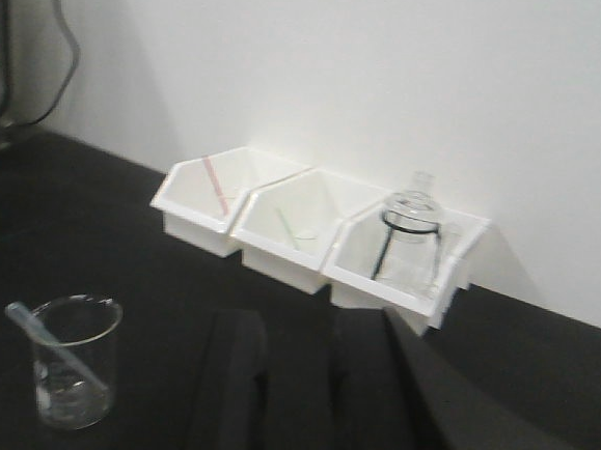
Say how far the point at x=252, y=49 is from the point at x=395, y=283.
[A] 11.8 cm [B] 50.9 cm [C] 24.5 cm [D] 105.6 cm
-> B
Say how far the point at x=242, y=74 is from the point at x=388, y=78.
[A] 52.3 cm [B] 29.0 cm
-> B
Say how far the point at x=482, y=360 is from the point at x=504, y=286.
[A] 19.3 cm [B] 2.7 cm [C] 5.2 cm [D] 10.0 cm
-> A
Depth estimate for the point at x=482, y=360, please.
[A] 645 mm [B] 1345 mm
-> A
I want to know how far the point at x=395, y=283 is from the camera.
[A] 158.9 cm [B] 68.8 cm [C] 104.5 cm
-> B
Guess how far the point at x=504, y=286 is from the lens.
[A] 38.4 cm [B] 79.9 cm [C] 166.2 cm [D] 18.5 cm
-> B
